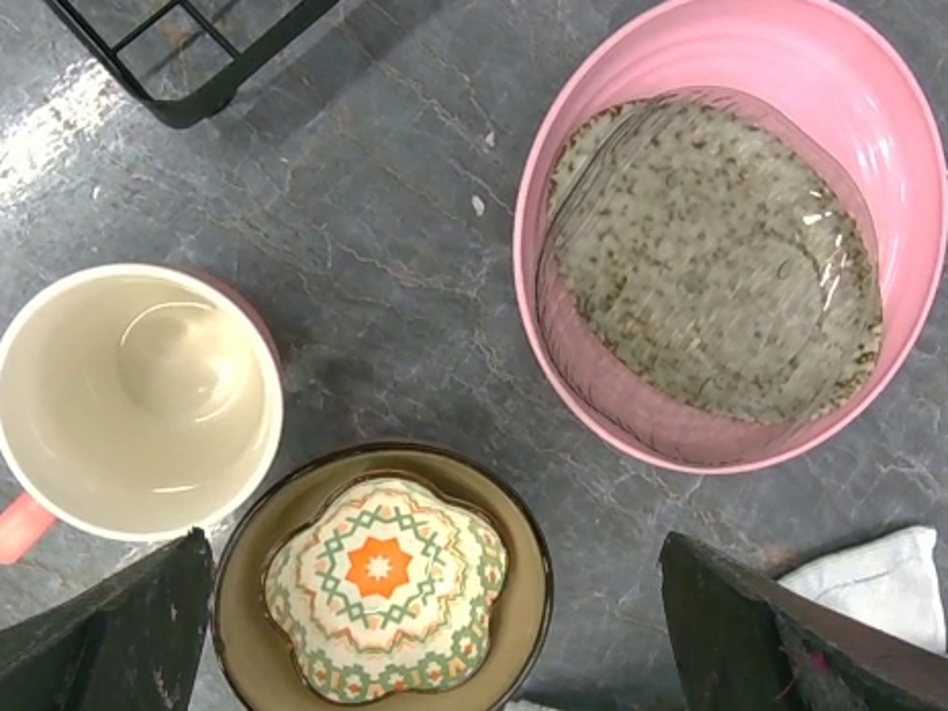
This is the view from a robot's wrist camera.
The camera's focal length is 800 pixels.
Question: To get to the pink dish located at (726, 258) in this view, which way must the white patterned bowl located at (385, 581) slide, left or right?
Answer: right

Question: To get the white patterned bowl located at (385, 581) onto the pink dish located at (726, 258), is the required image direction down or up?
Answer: up

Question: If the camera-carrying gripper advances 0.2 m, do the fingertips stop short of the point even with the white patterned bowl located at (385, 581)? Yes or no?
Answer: no

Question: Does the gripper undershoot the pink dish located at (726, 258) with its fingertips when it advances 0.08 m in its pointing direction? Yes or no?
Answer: yes

